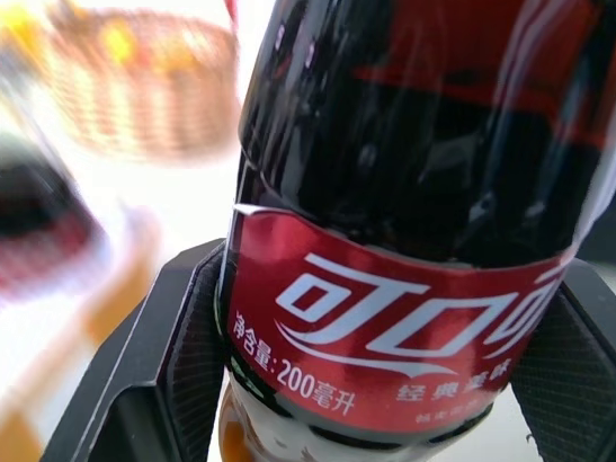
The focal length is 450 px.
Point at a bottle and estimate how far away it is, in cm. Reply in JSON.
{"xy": [372, 237], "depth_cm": 5.3}
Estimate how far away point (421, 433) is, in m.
0.06
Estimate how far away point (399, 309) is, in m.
0.06
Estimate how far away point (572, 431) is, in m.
0.06
